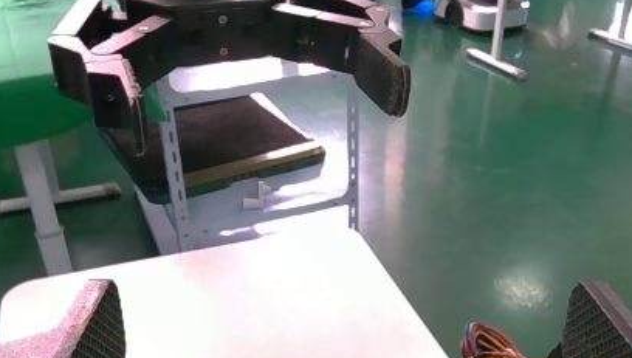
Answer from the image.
1. How far back from the lens is the point at (264,141)?
6.5 feet
2. So how far away from us is the point at (417,222) in this picture?
8.0 feet
3. How far back from the lens is the point at (504,237)?
7.6 feet
4. Camera-to-point at (463,22) range?
15.3 feet
5. Which one's nearer, the point at (443,275) or the point at (65,115)?
the point at (65,115)
6. I need the actual distance from the point at (502,129) to the point at (65,115), not the on-screen one.
7.3 feet
7. Tell me the distance from the viewpoint to the point at (502,129).
10.4 feet
